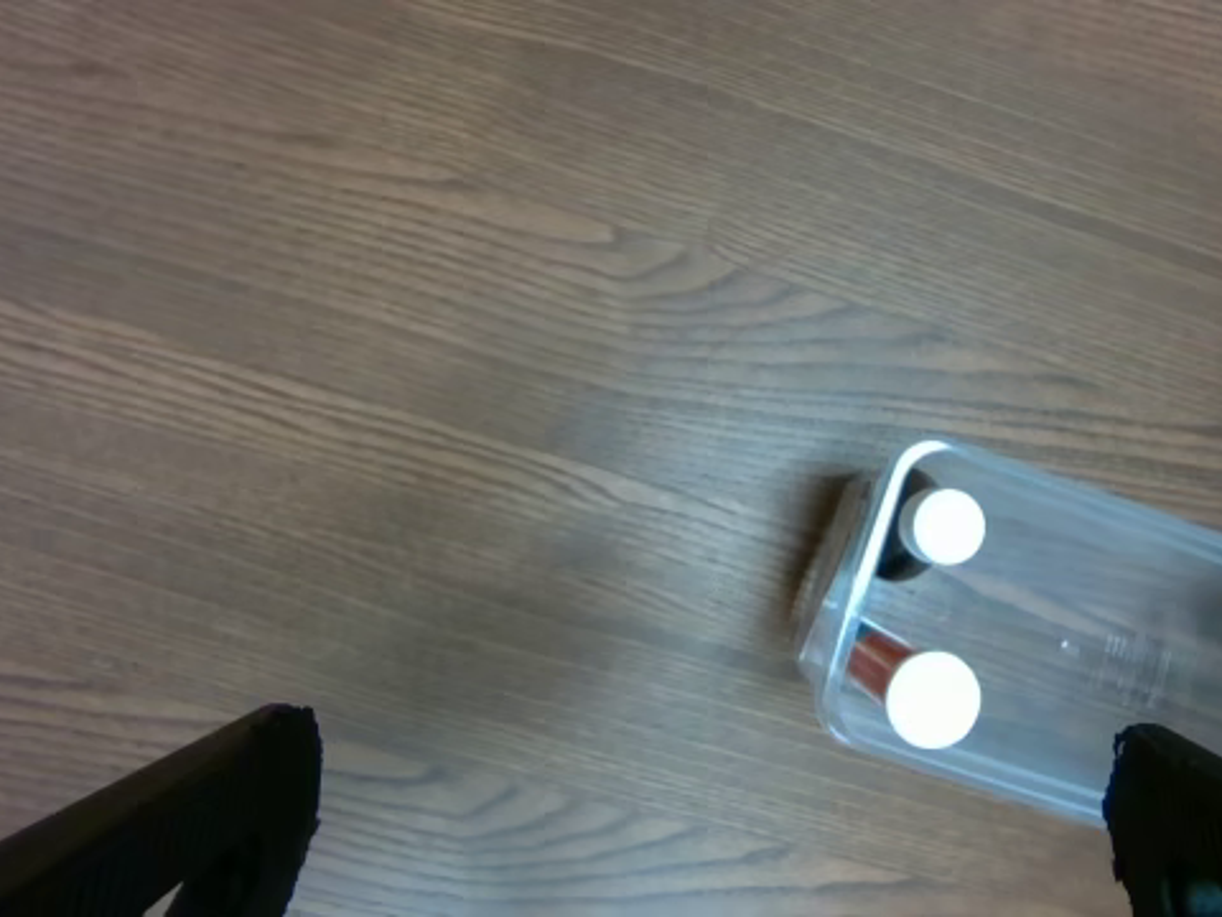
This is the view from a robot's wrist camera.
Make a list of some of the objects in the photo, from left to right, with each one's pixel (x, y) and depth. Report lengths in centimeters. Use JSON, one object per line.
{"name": "bottle with white cap", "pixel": [933, 701], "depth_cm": 29.3}
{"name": "bottle with white cap", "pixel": [935, 526], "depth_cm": 32.4}

